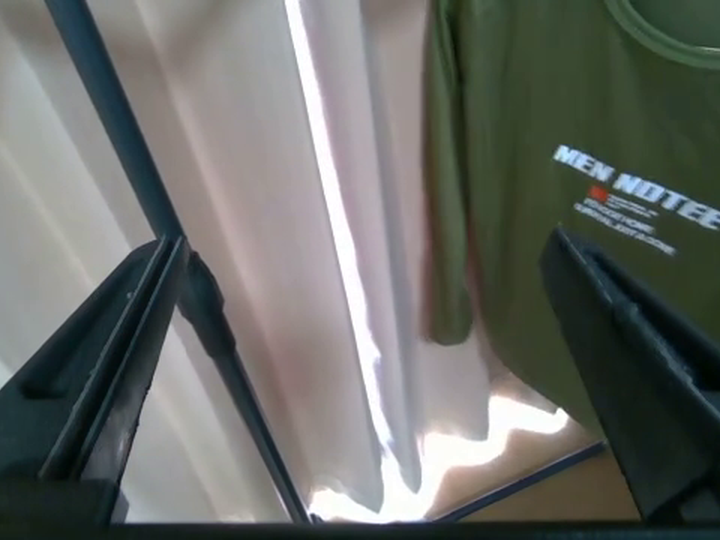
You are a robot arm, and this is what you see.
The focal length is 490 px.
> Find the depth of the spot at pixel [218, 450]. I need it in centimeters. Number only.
71.8
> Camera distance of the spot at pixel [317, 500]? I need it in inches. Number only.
38.9
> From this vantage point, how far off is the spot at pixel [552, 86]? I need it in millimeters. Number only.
405
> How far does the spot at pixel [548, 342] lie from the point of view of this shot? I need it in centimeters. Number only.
60.2
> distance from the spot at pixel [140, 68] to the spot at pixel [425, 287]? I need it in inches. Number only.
16.8
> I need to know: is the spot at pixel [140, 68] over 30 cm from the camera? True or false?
True.
